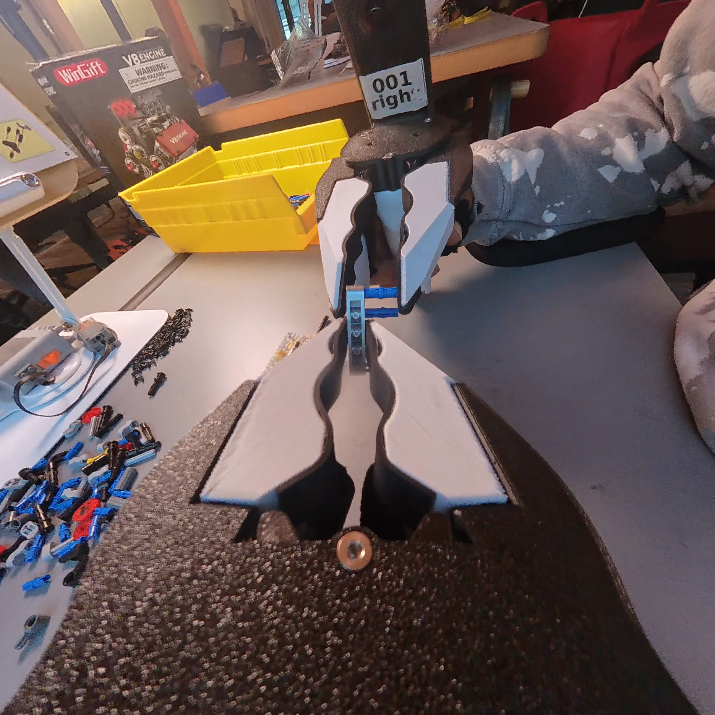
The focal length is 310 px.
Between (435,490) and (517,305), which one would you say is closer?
(435,490)

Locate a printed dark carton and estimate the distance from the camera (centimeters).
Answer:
(124, 107), 49.5 centimeters

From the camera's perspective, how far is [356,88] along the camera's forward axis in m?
0.519

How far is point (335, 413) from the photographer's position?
0.774 feet

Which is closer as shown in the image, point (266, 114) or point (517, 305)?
point (517, 305)

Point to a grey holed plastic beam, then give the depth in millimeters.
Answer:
(357, 328), 141 millimeters

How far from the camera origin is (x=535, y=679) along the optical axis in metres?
0.040

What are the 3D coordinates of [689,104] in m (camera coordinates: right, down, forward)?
(0.241, -0.185, 0.221)

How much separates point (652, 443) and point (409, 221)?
0.605ft

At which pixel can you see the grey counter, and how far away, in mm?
(529,346), 238 mm

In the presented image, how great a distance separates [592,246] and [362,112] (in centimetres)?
49.0

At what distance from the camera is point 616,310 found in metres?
0.242

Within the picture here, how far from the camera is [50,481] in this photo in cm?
24.4

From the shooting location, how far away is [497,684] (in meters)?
0.039

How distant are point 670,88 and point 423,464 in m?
0.350

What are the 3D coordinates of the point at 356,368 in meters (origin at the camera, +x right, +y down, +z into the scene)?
(-0.001, 0.005, 0.148)

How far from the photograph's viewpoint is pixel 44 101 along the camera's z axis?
2.433m

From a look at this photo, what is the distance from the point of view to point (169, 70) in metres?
0.520

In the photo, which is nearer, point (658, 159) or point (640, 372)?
point (640, 372)

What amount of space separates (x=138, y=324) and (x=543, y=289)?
0.454 metres
